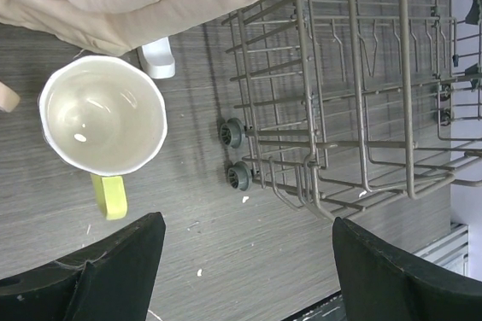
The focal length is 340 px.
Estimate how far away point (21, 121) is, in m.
0.29
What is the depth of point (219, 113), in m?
0.40
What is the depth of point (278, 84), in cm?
43.9
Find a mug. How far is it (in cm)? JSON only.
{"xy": [102, 113], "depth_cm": 31.6}
